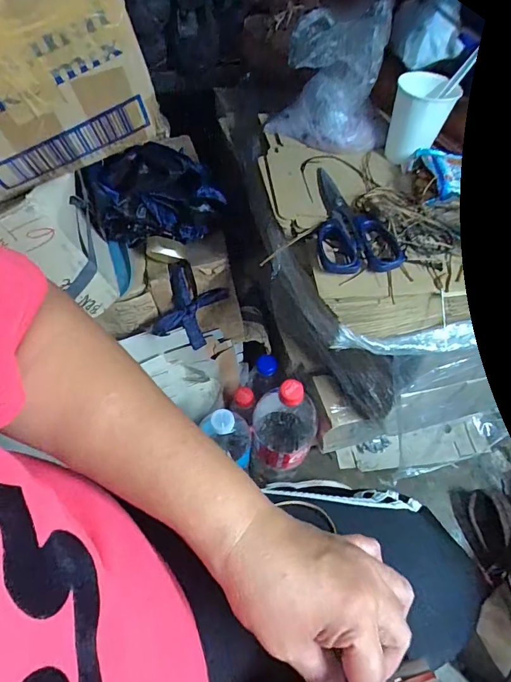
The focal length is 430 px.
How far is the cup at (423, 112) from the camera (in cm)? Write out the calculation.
Edge pixels: (441, 75), (389, 161)
Actual span ≈ 12.3 cm
Span in pixels = √((441 − 389)² + (161 − 75)²) = 100 px
Depth = focal length × actual span / span in pixels = 430 × 12.3 / 100 = 52.9 cm
